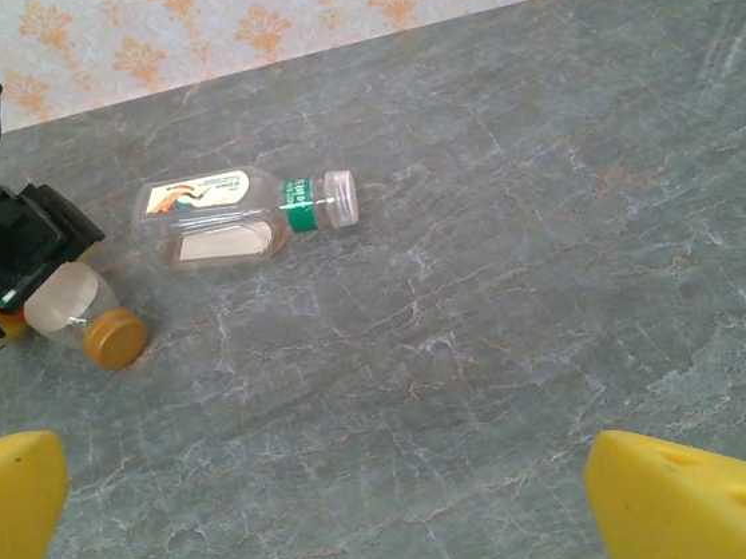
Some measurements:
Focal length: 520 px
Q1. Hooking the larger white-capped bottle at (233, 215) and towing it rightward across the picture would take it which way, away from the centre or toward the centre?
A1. toward the centre

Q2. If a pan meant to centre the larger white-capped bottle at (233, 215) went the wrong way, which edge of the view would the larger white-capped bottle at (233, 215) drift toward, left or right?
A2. left

